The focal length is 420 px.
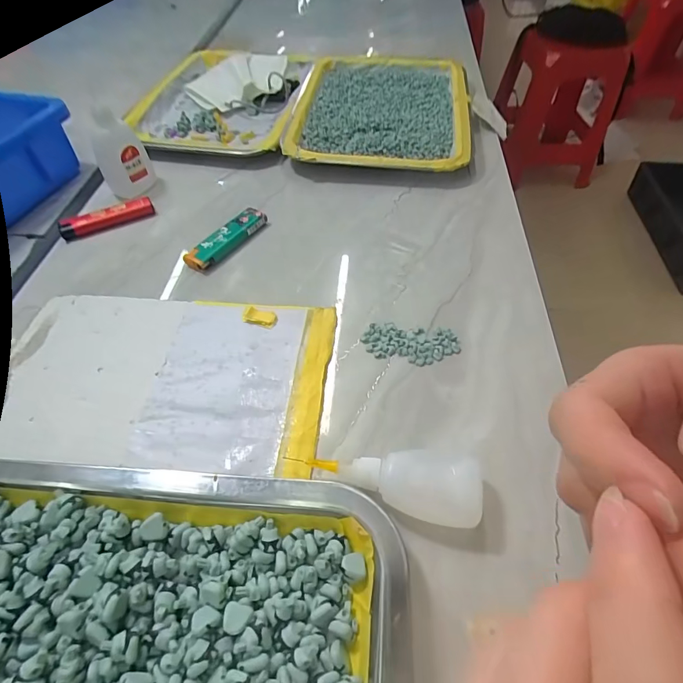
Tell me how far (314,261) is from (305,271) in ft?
0.040

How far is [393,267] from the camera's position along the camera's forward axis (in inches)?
13.27

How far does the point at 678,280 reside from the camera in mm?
1397

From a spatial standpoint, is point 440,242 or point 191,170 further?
point 191,170

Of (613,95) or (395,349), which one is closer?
(395,349)

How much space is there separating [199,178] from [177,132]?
94 mm

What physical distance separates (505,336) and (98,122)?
0.386 meters

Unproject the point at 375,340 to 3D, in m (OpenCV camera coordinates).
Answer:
(0.023, -0.001, 0.291)

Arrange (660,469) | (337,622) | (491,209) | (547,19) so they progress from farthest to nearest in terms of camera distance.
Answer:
1. (547,19)
2. (491,209)
3. (337,622)
4. (660,469)

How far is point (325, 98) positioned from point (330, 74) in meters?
0.068

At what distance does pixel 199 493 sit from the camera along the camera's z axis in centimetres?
21.3

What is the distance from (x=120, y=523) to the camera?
0.664ft

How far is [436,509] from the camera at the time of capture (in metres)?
0.210

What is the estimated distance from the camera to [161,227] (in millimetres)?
379

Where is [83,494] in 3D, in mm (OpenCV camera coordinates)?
(-133, 78, 216)

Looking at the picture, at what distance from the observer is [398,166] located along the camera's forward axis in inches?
15.79

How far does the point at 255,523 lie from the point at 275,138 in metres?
0.374

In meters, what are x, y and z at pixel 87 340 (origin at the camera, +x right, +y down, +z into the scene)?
(-0.178, -0.001, 0.295)

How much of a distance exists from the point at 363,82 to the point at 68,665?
61.1 centimetres

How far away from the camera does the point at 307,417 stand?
0.254m

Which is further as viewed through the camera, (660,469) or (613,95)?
(613,95)

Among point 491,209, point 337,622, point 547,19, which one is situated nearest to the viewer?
point 337,622

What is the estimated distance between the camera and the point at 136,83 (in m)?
0.628
